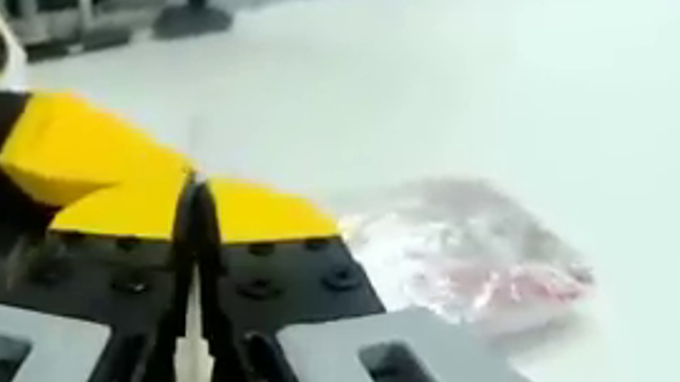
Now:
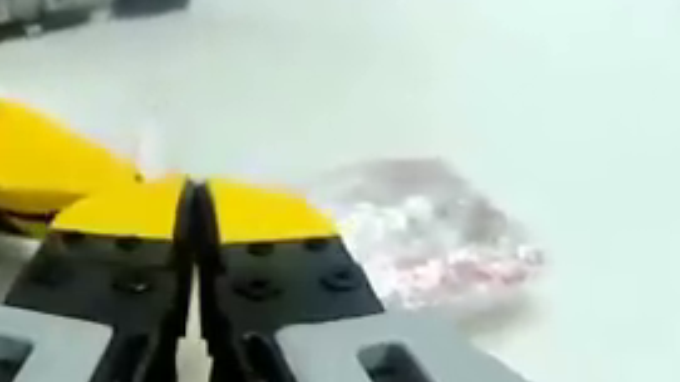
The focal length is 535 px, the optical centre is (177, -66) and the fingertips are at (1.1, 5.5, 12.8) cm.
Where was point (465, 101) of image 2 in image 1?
[509, 122]
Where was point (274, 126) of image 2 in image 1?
[320, 146]
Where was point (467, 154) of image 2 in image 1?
[514, 174]
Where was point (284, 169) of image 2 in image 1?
[331, 187]
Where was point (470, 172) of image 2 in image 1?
[518, 192]
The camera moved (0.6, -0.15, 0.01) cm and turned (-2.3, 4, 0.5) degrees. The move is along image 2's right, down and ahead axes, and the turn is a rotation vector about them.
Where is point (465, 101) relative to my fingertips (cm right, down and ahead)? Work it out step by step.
Match in image 1: (509, 122)
Lens distortion: too large to triangulate
Depth ≈ 24.3 cm
Right of the camera ≈ 15.2 cm
Down from the camera ≈ 8.8 cm
From the fingertips = (right, down, depth) − fingertips = (15.2, 8.8, 24.3) − (1.1, 5.5, 12.8) = (14.1, 3.3, 11.5) cm
Between the fingers? no
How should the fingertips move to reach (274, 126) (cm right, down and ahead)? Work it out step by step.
Match in image 1: (320, 146)
Lens distortion: too large to triangulate
Depth ≈ 26.0 cm
Right of the camera ≈ 5.0 cm
Down from the camera ≈ 9.9 cm
From the fingertips = (right, down, depth) − fingertips = (5.0, 9.9, 26.0) − (1.1, 5.5, 12.8) = (3.9, 4.4, 13.2) cm
Between the fingers? no
